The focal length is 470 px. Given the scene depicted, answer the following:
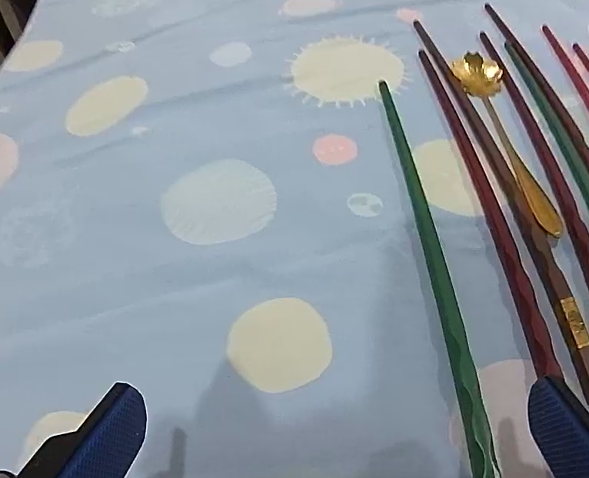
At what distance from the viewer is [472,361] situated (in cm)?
14.5

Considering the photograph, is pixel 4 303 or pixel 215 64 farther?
pixel 215 64

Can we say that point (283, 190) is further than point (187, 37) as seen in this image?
No

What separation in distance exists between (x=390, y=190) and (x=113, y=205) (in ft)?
0.40

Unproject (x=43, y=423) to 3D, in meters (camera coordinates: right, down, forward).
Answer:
(-0.094, 0.067, 0.147)

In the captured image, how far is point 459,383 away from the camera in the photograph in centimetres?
14.2

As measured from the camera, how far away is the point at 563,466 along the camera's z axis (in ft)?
0.27

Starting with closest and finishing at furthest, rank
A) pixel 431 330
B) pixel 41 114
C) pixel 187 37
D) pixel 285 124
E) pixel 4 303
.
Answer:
pixel 431 330 → pixel 4 303 → pixel 285 124 → pixel 41 114 → pixel 187 37

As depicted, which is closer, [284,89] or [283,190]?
[283,190]

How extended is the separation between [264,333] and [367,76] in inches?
5.89

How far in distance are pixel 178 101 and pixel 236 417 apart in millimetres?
170

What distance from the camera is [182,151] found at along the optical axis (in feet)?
0.72

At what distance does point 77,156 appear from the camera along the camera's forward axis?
0.746 ft

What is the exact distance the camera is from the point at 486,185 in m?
0.18

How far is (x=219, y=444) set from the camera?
0.457ft

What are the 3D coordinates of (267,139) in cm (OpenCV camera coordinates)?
(-1.3, -4.6, 21.7)

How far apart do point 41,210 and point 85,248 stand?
0.137ft

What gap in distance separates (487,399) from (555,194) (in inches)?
3.87

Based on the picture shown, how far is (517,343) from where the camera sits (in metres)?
0.15

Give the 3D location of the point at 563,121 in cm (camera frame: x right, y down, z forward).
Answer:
(13.2, -6.0, 20.3)

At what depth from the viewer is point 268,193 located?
0.20 m

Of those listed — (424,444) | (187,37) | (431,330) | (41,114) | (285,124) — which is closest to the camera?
(424,444)

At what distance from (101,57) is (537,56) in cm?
27.8
